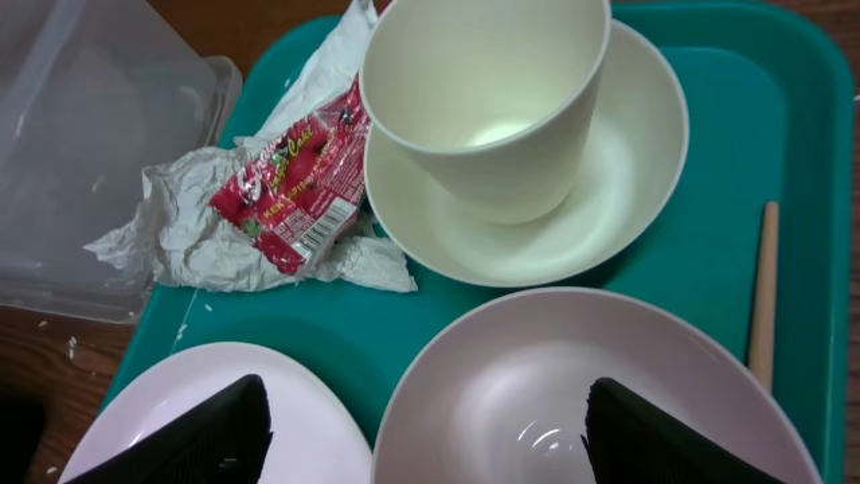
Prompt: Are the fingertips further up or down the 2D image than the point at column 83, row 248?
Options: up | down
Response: down

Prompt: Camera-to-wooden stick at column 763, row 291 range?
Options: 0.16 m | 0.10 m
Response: 0.16 m

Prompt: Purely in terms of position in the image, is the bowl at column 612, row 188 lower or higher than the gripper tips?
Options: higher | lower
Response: higher

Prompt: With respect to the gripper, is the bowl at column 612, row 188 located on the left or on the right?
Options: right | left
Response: right

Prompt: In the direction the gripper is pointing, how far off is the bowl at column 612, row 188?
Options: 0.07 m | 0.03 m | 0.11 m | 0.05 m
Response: 0.11 m

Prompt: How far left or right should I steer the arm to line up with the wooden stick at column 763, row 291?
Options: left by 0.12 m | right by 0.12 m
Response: right by 0.12 m

